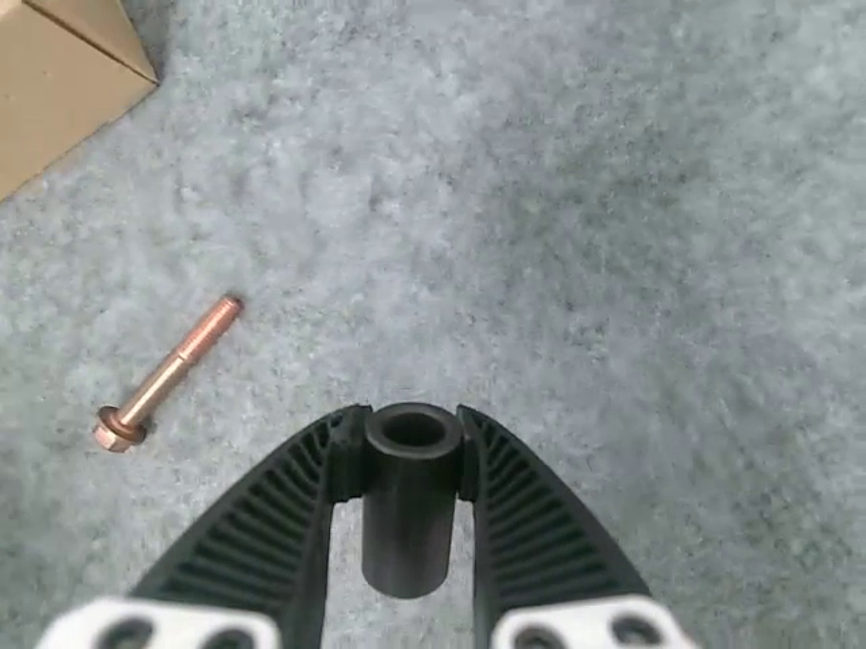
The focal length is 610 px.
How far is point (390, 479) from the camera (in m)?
0.119
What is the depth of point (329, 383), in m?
0.230
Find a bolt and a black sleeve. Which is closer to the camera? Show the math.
Bolt: pixel (169, 376), depth ≈ 23.6 cm
Black sleeve: pixel (410, 507), depth ≈ 12.1 cm
Compare the depths: 12.1 < 23.6
Answer: black sleeve
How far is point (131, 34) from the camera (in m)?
0.250
